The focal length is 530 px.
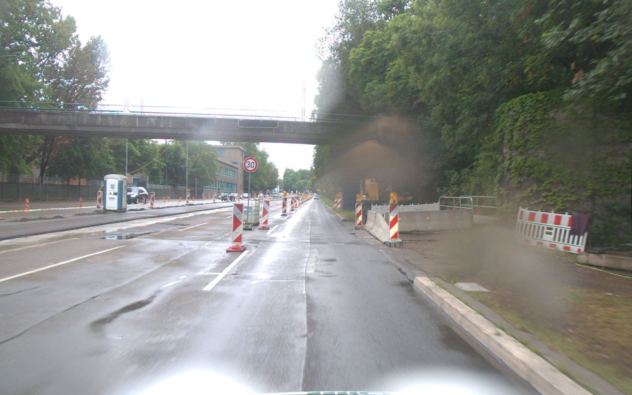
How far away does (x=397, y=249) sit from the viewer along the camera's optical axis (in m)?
15.1

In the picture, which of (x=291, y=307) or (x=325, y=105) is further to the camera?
(x=325, y=105)

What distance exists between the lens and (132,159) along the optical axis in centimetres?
7615

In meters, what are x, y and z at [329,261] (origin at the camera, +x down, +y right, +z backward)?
(1.47, 0.18, -12.16)

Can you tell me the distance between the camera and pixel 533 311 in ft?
23.3

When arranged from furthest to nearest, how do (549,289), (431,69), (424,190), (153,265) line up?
1. (424,190)
2. (431,69)
3. (153,265)
4. (549,289)

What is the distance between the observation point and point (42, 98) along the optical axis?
49832 millimetres

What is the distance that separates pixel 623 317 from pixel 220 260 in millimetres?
8277

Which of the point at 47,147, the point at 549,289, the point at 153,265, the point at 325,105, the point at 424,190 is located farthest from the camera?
the point at 47,147

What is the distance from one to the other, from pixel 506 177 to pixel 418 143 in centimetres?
1622

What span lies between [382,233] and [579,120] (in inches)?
286

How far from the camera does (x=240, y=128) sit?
33.0 m

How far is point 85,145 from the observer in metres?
60.3

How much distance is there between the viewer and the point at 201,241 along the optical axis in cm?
1648

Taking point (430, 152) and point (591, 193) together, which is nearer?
point (591, 193)

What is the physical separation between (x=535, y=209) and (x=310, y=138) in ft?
66.0

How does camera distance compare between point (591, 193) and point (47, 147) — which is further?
point (47, 147)

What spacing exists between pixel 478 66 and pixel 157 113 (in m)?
22.5

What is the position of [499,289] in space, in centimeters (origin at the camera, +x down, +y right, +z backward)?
(148, 290, -865)

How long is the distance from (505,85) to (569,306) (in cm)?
1210

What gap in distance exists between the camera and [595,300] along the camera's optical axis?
7.59 metres

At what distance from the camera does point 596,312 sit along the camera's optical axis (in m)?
6.77

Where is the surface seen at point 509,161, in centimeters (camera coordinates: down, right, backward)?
(-94, 562, -1583)
